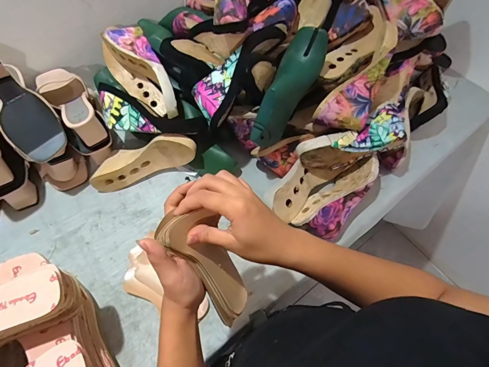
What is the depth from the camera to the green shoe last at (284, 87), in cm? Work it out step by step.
Edges: (321, 28), (257, 145)
Real size parallel to the image plane ≈ 24.3 cm
Size in pixels = √((321 − 257)² + (145 − 28)²) = 133 px
Focal length ≈ 300 px
Distance from the camera = focal length × real size / size in pixels = 300 × 24.3 / 133 = 54.8 cm
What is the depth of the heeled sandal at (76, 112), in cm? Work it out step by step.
Edges: (46, 72), (104, 140)
Real size parallel to the image plane ≈ 19.0 cm
Size in pixels = √((104 − 46)² + (140 − 72)²) = 89 px
Distance from the camera = focal length × real size / size in pixels = 300 × 19.0 / 89 = 64.0 cm
